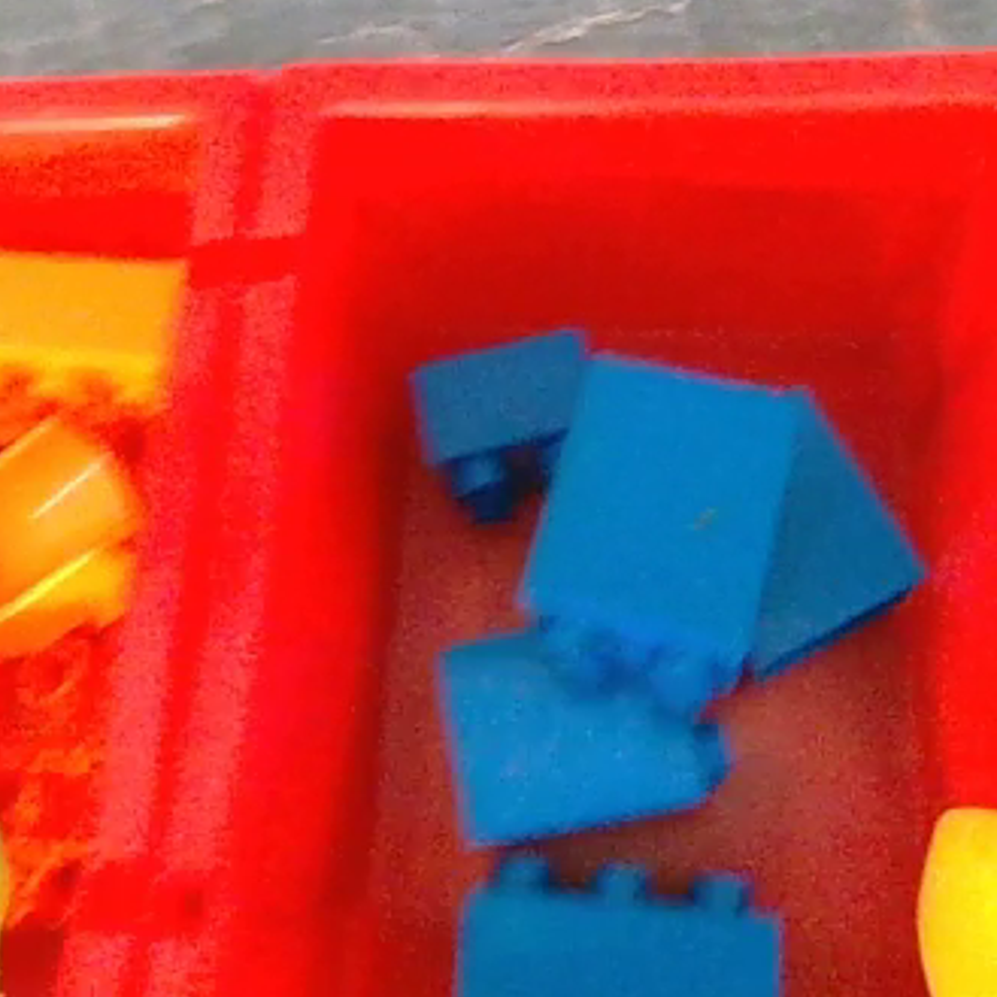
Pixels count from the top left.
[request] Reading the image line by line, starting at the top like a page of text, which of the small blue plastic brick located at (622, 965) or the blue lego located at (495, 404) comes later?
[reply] The small blue plastic brick
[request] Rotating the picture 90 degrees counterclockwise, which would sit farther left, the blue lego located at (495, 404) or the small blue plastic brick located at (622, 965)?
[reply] The blue lego
